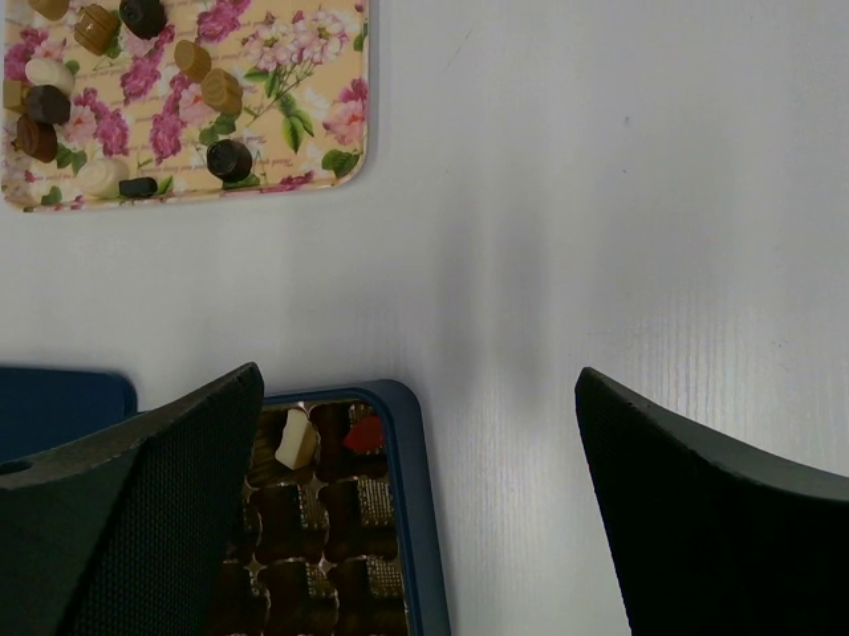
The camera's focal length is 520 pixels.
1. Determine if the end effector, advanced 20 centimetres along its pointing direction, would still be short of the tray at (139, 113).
yep
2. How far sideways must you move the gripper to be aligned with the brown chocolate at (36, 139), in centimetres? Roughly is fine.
left by 29 centimetres
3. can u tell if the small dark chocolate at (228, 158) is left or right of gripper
left
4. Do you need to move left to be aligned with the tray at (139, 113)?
yep
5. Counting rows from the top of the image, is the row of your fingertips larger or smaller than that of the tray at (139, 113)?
larger
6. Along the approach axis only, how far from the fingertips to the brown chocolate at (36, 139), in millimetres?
approx. 261 millimetres
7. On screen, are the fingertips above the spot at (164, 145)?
nope
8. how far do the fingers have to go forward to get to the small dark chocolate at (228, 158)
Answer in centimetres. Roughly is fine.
approx. 21 centimetres
